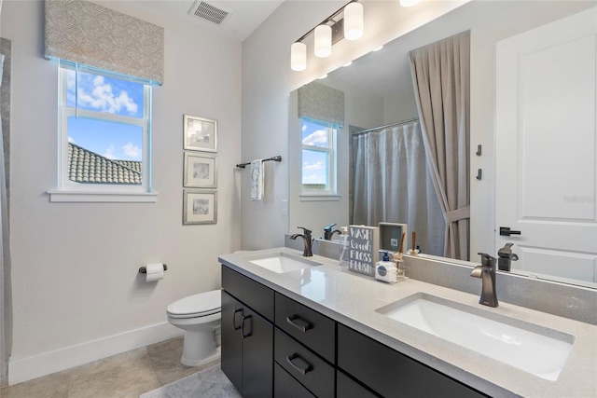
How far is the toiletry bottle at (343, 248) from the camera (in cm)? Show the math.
Edge pixels: (343, 226), (343, 269)
True size ≈ 24.3 cm
Size in pixels = 269 − 226 = 43 px
Focal length ≈ 270 px
Depth = focal length × true size ÷ size in pixels = 270 × 24.3 ÷ 43 = 152.6 cm
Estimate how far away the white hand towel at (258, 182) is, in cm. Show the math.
Edge pixels: (257, 159), (257, 200)
True size ≈ 36.3 cm
Size in pixels = 200 − 159 = 41 px
Depth = focal length × true size ÷ size in pixels = 270 × 36.3 ÷ 41 = 239.0 cm
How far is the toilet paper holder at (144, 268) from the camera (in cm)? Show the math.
Edge pixels: (138, 271), (167, 267)
True size ≈ 24.2 cm
Size in pixels = √((167 − 138)² + (271 − 267)²) = 29 px
Depth = focal length × true size ÷ size in pixels = 270 × 24.2 ÷ 29 = 225.3 cm
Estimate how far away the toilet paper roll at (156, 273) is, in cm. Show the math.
Edge pixels: (146, 271), (165, 271)
True size ≈ 15.7 cm
Size in pixels = 165 − 146 = 19 px
Depth = focal length × true size ÷ size in pixels = 270 × 15.7 ÷ 19 = 223.1 cm
